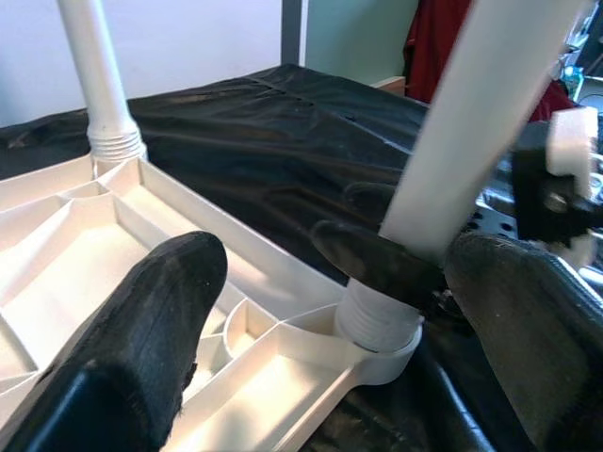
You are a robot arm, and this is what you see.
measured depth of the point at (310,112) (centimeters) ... 68.3
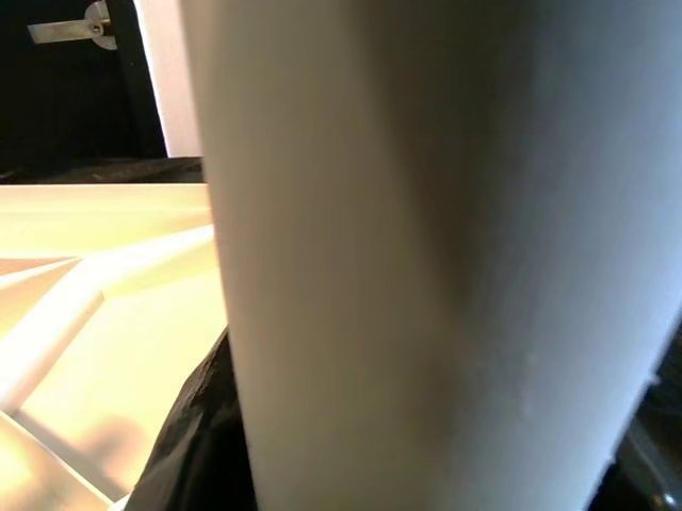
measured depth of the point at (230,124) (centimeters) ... 4.7
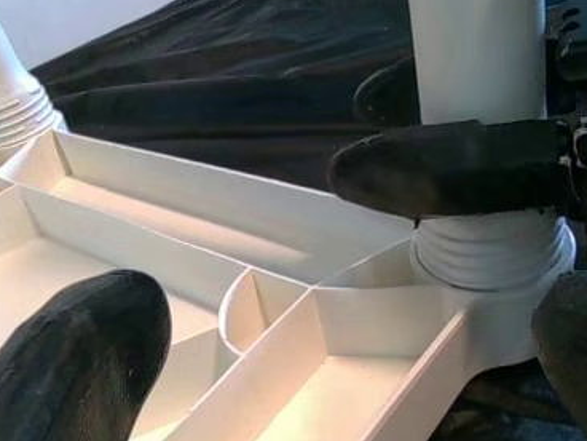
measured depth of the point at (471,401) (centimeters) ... 22.9
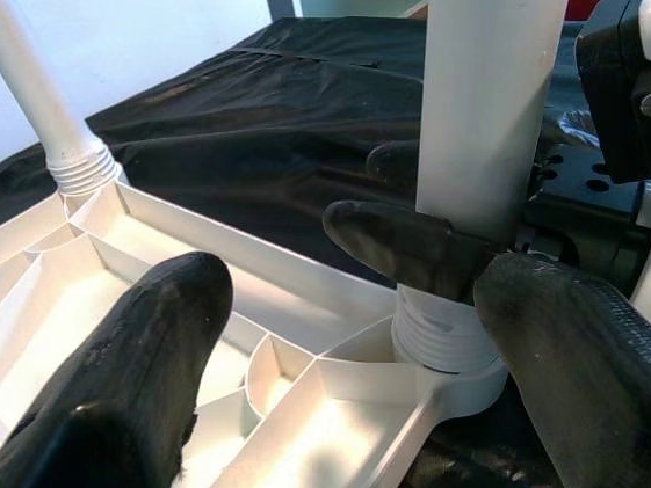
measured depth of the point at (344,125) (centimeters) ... 50.3
